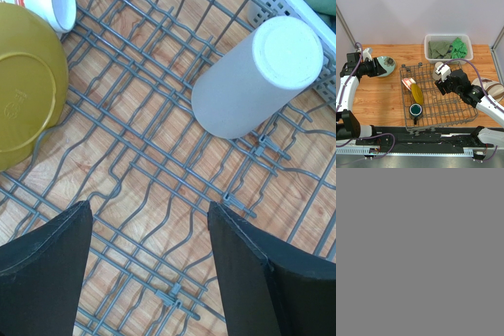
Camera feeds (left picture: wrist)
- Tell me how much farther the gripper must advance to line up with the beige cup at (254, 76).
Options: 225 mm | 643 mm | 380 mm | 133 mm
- 133 mm
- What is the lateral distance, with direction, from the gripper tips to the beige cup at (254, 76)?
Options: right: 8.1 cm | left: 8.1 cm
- right: 8.1 cm
